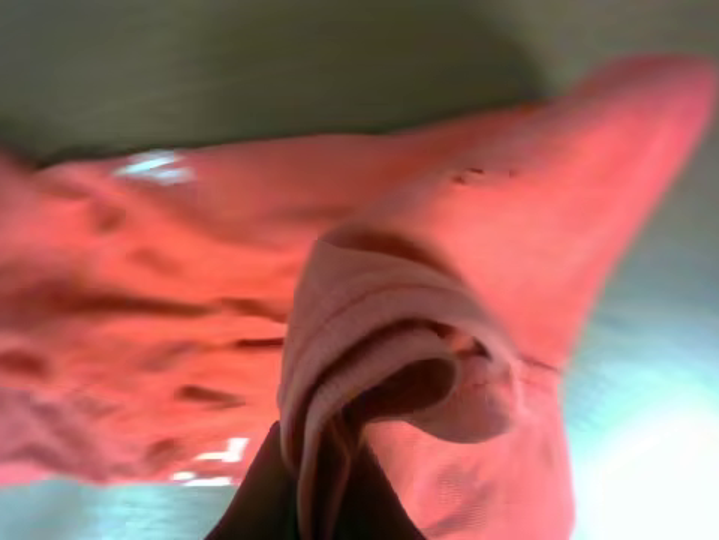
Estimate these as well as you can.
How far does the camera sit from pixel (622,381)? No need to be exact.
Around 29 cm.
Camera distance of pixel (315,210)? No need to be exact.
Around 30 cm.
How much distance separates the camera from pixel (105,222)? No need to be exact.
Around 32 cm.
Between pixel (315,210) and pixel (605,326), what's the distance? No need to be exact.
Around 18 cm.
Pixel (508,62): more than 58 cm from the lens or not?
No.
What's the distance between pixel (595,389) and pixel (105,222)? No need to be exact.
Around 32 cm.
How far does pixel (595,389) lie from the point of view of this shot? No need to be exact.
Around 29 cm.
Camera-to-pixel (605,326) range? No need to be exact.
Around 28 cm.
